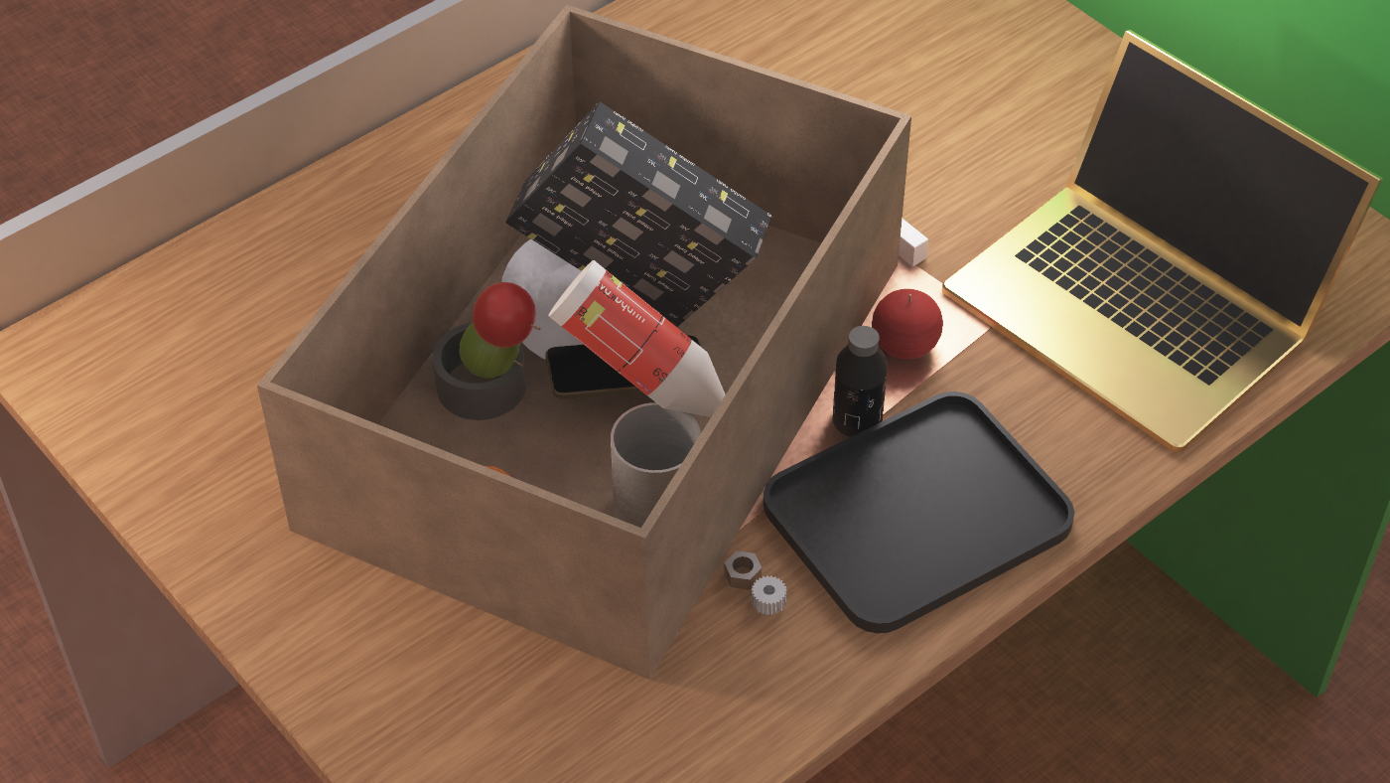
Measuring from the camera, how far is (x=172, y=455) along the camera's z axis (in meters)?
2.33

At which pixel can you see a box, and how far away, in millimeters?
(639, 215), 2269 millimeters

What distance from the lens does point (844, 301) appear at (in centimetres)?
233.8

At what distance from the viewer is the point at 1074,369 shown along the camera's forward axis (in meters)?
2.38

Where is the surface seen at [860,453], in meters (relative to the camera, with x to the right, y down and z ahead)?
(0.168, 0.063, 2.322)

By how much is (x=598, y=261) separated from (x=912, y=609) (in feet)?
1.60

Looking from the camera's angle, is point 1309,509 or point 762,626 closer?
point 762,626

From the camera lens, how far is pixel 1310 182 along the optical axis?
2.35 metres

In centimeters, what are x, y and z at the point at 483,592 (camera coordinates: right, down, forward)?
(-20.2, 19.2, 217.6)

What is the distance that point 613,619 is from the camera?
2.10 metres

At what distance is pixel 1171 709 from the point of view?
3108mm

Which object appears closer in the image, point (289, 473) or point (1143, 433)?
point (289, 473)

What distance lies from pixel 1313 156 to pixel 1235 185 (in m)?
0.10

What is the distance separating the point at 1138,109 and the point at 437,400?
2.677ft

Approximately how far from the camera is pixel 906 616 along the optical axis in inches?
85.74

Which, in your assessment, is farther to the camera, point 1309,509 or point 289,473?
point 1309,509

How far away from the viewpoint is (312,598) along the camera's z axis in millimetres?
2212

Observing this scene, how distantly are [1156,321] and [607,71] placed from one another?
2.127 feet
